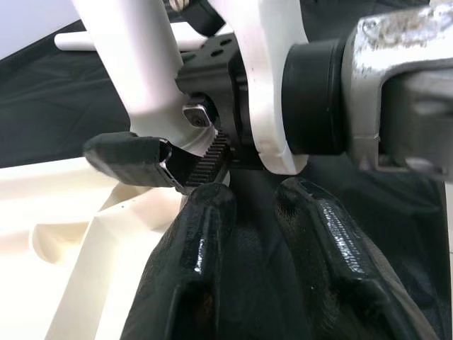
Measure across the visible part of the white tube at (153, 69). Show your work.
True size ≈ 3.8 cm
Endpoints: (115, 87), (180, 57)
Size in pixels = sqrt((180 - 115)^2 + (87 - 57)^2) = 72 px
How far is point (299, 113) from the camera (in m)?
0.100
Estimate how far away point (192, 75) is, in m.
0.113
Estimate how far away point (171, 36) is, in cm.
14.5
